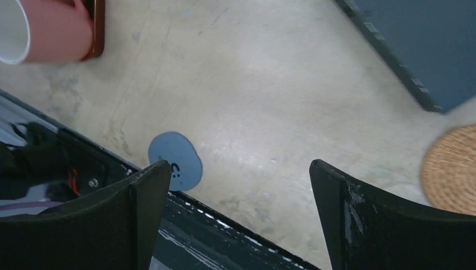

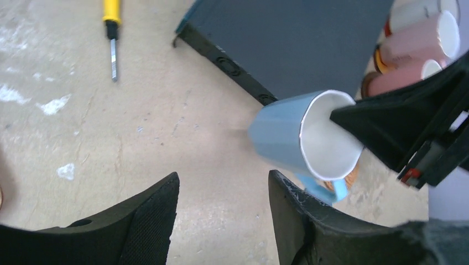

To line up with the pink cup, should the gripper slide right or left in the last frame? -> Right
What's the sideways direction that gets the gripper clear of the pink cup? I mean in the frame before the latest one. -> Right
